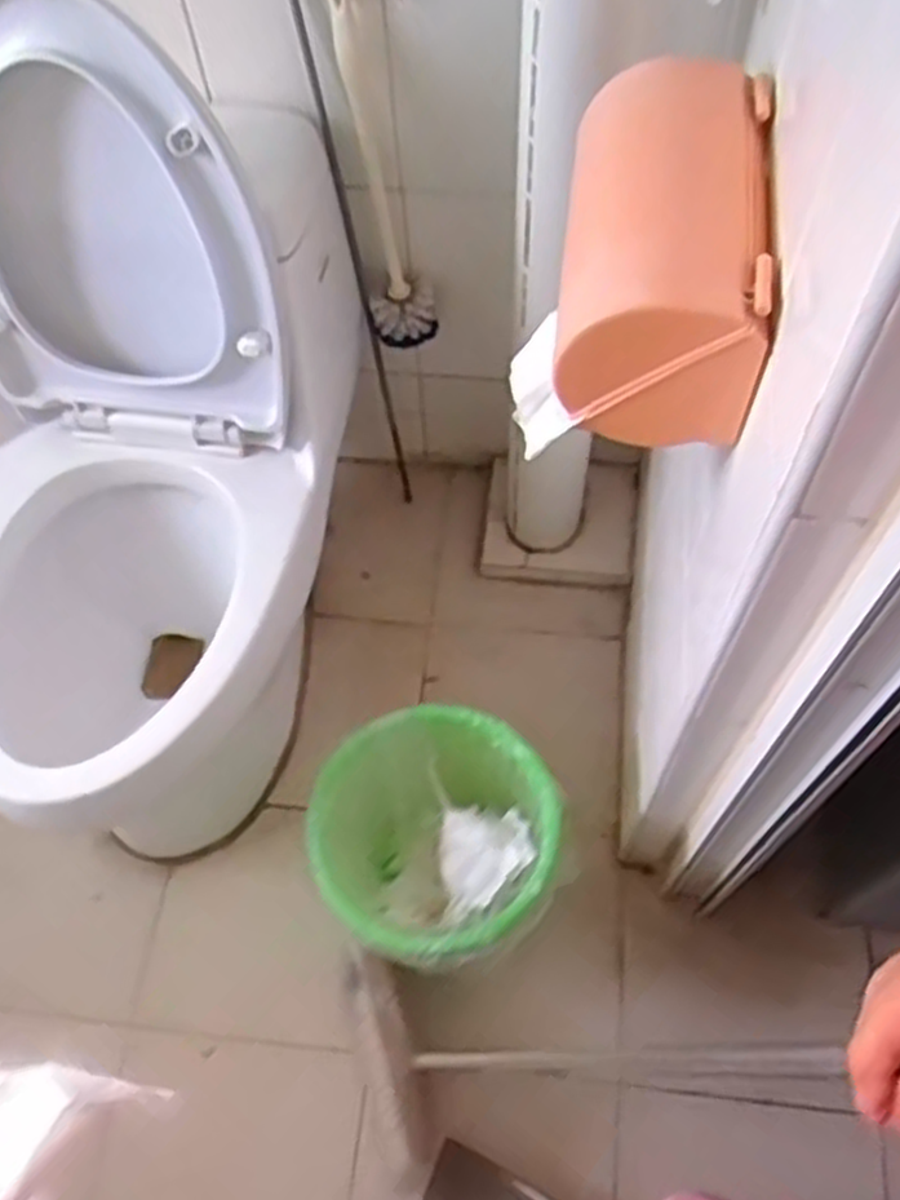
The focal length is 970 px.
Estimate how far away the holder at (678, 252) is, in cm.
67.4
